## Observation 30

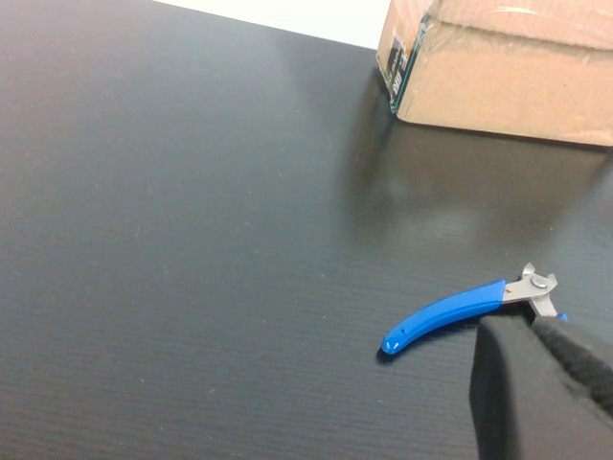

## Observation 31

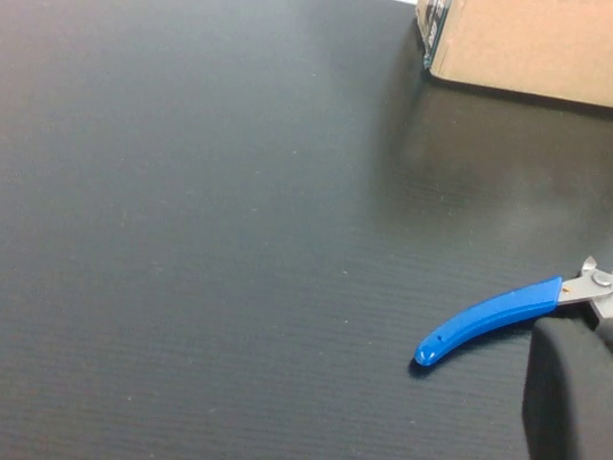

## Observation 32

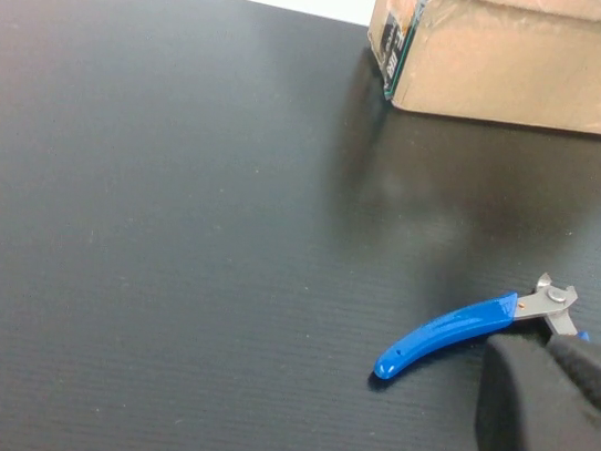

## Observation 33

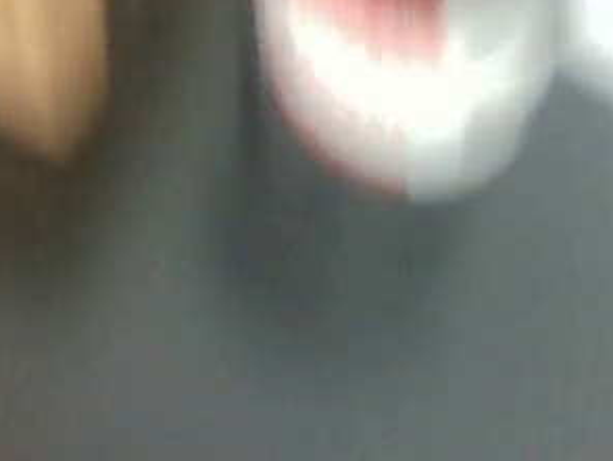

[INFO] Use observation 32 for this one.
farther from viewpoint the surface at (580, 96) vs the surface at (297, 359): the surface at (580, 96)
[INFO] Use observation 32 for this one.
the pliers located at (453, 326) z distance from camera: 10.8 inches
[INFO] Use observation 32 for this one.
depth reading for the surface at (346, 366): 10.5 inches
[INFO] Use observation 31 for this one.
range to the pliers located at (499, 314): 10.8 inches
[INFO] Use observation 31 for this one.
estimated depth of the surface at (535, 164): 15.1 inches
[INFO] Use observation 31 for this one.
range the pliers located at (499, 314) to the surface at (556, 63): 8.6 inches
